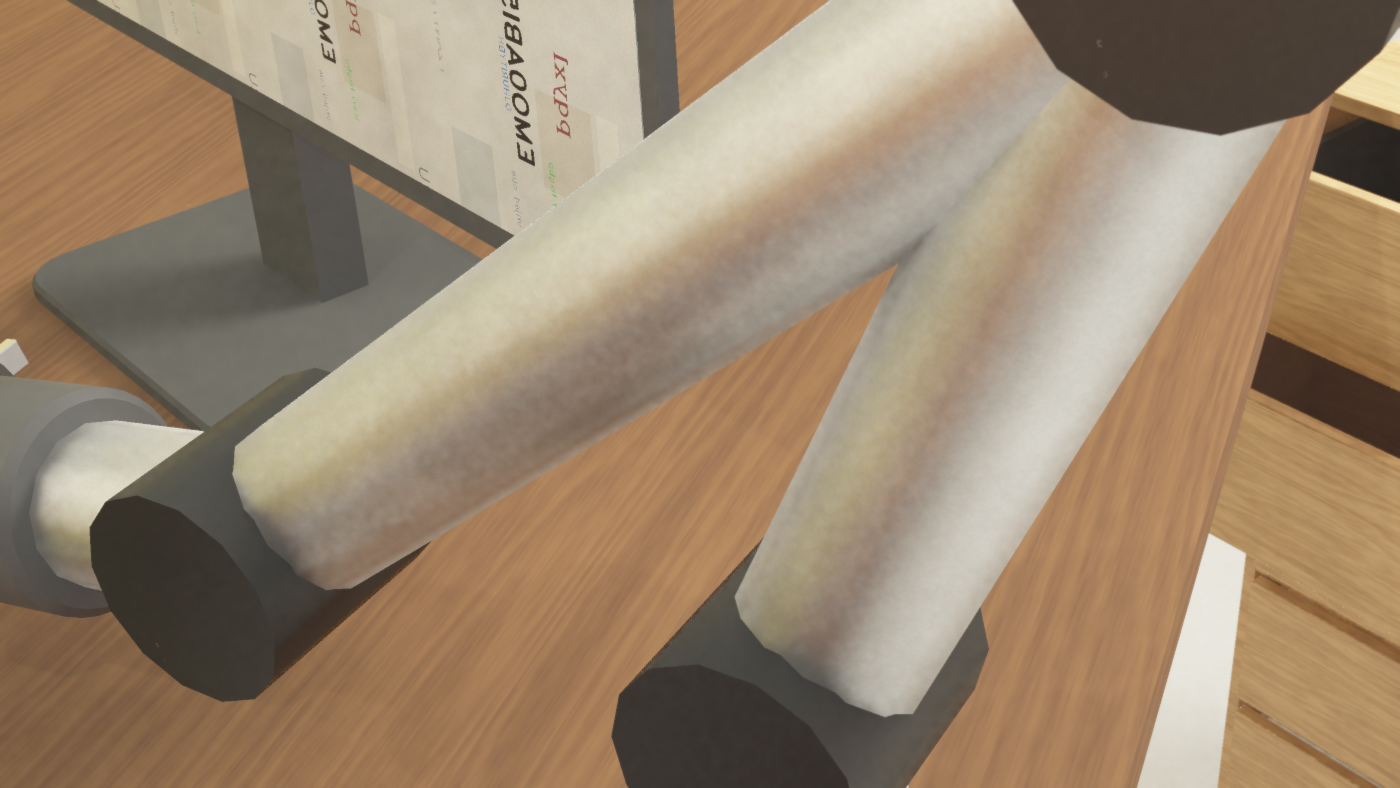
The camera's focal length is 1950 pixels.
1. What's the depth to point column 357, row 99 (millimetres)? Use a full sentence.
In camera coordinates, point column 357, row 99 has a depth of 764 millimetres.
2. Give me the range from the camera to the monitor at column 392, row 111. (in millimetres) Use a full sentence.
The picture puts the monitor at column 392, row 111 at a depth of 745 millimetres.
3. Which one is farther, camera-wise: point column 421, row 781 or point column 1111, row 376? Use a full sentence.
Between point column 421, row 781 and point column 1111, row 376, the one lying at greater depth is point column 421, row 781.
